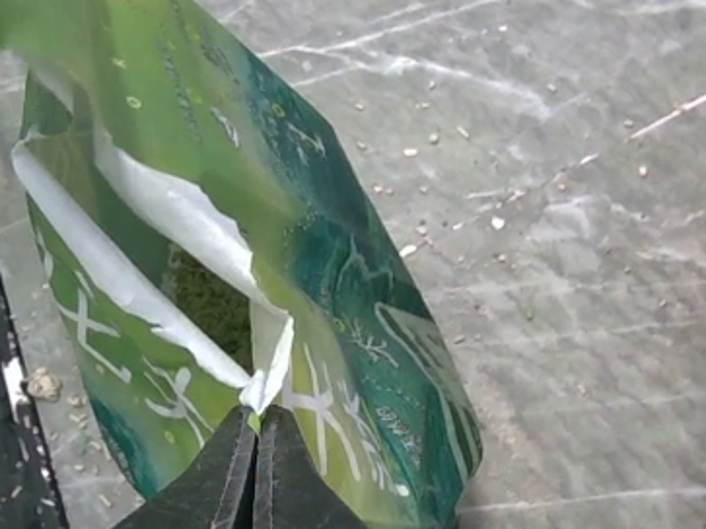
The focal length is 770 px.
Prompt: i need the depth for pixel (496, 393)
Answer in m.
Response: Maybe 0.347 m.

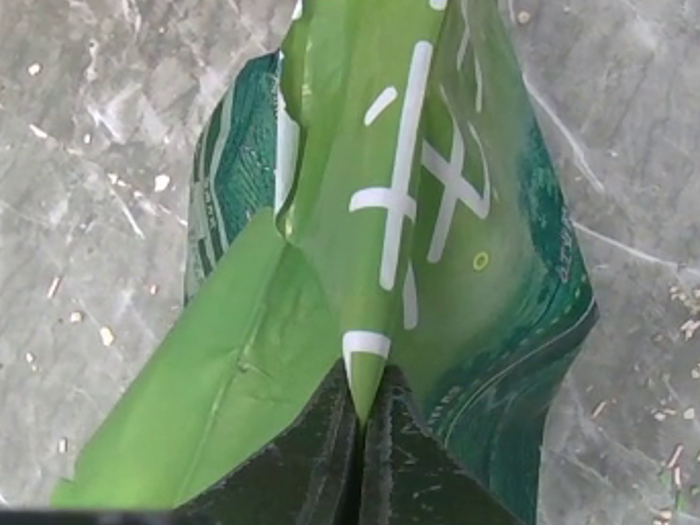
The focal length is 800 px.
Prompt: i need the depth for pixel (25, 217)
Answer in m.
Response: Maybe 0.330 m.

